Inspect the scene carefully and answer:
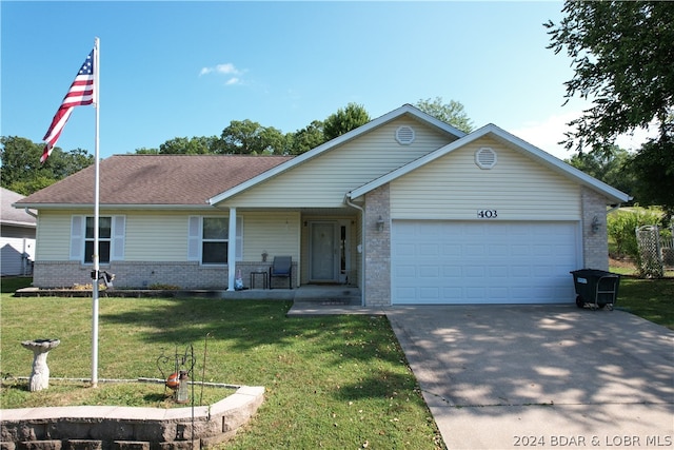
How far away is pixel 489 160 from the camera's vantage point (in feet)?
34.1

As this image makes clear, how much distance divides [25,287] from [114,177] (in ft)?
17.2

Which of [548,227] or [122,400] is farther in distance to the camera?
[548,227]

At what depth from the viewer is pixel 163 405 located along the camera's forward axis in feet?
13.7

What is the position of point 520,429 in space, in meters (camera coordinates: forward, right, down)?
(4.11, 1.95, 2.17)

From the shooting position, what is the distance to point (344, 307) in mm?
10055

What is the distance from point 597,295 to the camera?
30.9 feet

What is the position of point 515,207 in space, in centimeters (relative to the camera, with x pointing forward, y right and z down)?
(1042, 481, -48)

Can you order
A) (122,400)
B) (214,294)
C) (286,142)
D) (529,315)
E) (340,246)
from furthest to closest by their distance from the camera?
(286,142), (340,246), (214,294), (529,315), (122,400)

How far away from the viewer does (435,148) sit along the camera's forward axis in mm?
12453

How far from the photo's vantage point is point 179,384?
4.28m

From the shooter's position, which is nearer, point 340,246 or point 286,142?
point 340,246

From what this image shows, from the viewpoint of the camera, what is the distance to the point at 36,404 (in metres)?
4.23

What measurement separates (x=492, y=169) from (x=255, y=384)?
27.3ft

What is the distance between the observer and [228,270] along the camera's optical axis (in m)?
13.4

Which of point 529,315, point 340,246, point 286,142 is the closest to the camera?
point 529,315

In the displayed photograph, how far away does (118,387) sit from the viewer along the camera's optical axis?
4746 mm

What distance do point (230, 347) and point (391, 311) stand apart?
13.7 feet

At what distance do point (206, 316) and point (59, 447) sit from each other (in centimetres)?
545

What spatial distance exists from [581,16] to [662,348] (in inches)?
449

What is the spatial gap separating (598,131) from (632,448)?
41.9 feet

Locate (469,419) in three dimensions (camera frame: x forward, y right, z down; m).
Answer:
(4.32, 1.47, 2.17)

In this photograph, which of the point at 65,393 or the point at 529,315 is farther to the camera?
the point at 529,315
